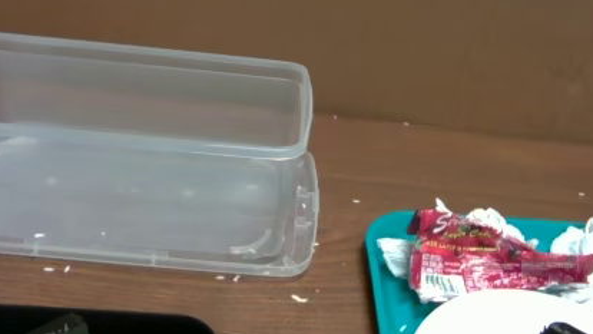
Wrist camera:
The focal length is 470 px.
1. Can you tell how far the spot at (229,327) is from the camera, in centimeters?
About 30.3 centimeters from the camera.
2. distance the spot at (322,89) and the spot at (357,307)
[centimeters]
Just about 33.6 centimeters.
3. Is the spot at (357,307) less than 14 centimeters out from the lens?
No
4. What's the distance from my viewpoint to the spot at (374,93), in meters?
Close to 0.597 meters.
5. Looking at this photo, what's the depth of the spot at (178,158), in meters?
0.291 meters.
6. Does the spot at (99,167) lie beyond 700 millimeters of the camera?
No
